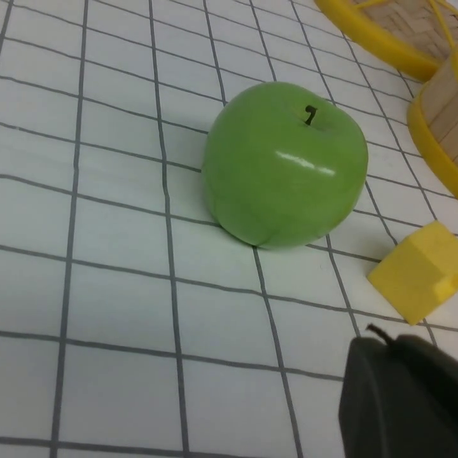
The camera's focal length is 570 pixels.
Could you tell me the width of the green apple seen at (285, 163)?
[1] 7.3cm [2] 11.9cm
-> [1]
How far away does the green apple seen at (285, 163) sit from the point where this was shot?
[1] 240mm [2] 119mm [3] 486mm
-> [1]
